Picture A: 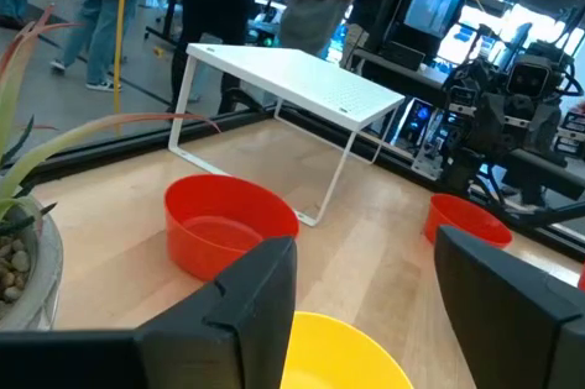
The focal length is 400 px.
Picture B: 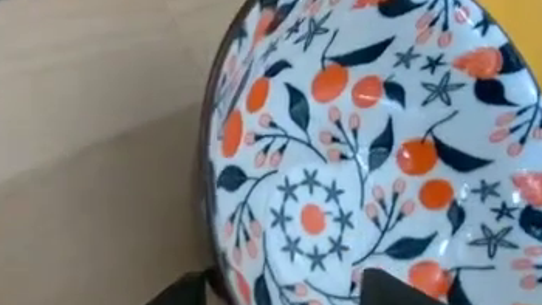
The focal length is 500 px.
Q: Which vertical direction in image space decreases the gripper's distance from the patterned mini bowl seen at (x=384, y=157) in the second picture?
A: up
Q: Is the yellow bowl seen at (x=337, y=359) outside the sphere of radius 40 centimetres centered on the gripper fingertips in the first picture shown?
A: no
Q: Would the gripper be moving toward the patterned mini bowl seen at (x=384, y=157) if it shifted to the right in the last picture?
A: yes
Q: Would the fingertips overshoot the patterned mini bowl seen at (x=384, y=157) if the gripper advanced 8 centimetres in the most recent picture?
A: yes
